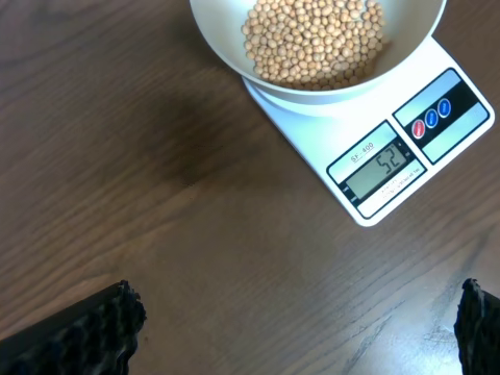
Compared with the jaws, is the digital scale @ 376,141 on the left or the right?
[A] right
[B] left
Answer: [A] right
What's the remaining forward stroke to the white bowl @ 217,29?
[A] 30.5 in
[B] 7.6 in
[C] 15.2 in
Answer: [B] 7.6 in
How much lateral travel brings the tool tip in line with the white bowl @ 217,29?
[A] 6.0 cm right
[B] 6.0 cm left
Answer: [B] 6.0 cm left
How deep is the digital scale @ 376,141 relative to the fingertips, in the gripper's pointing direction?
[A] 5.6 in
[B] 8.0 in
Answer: [B] 8.0 in
